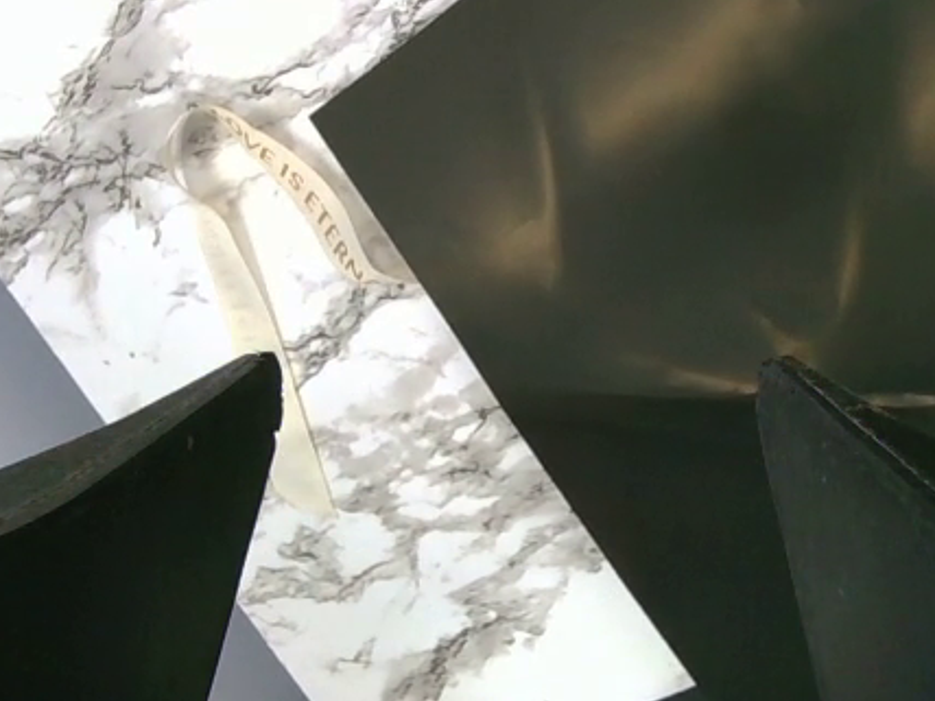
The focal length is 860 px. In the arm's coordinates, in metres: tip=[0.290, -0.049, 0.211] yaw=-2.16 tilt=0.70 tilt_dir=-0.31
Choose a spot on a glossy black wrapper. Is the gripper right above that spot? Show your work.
Glossy black wrapper: at (765, 103)
Where the gripper would land: (642, 220)
Gap right in the picture ≈ 0.042 m
Gap up in the picture ≈ 0.041 m
Picture right, in the arm's axes = (cos(yaw), sin(yaw)) = (cos(-2.16), sin(-2.16)) = (-0.556, -0.831)
Picture up, in the arm's axes = (-sin(yaw), cos(yaw)) = (0.831, -0.556)
Move = gap right · picture right + gap up · picture up = 0.042 · (-0.556, -0.831) + 0.041 · (0.831, -0.556) = (0.011, -0.058) m
New position = tip + move = (0.290, -0.049) + (0.011, -0.058) = (0.301, -0.107) m
Length of the move = √(0.011² + (-0.058)²) = 0.059 m
Lined up (within 0.02 m)? 0.059 ≥ 0.02, so no
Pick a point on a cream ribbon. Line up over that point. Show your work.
Cream ribbon: at (241, 289)
Where the gripper would land: (642, 220)
Gap right in the picture ≈ -0.185 m
Gap up in the picture ≈ -0.040 m
Picture right, in the arm's axes = (cos(yaw), sin(yaw)) = (cos(-2.16), sin(-2.16)) = (-0.556, -0.831)
Picture up, in the arm's axes = (-sin(yaw), cos(yaw)) = (0.831, -0.556)
Move = gap right · picture right + gap up · picture up = -0.185 · (-0.556, -0.831) + (-0.040) · (0.831, -0.556) = (0.070, 0.176) m
New position = tip + move = (0.290, -0.049) + (0.070, 0.176) = (0.360, 0.127) m
Length of the move = √(0.070² + 0.176²) = 0.189 m
Already lined up (within 0.02 m)? 0.189 ≥ 0.02, so no
